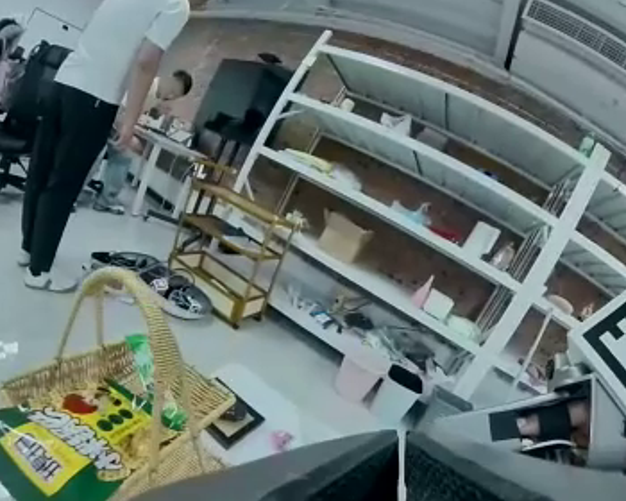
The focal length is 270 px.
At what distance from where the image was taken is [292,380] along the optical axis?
52.79 inches

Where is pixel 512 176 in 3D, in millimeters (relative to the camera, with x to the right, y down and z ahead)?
(1425, -624, 1650)

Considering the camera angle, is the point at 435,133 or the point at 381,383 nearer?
the point at 381,383

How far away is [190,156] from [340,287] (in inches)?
73.47

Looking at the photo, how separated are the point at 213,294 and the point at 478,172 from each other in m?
1.64

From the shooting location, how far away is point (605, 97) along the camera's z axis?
1.07m

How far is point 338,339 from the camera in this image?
62.79 inches

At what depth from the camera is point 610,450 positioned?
5.9 centimetres

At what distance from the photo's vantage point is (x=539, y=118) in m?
1.60

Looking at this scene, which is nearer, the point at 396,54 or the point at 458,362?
the point at 458,362

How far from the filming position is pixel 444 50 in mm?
1906

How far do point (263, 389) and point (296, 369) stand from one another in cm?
88.2

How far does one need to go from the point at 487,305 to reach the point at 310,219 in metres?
1.60

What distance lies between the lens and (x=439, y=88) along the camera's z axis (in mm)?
1405

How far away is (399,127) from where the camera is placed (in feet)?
5.85

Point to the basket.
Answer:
(126, 378)

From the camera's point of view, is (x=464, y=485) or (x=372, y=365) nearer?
(x=464, y=485)

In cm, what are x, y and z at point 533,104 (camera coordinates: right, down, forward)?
(165.3, -129.4, 162.8)
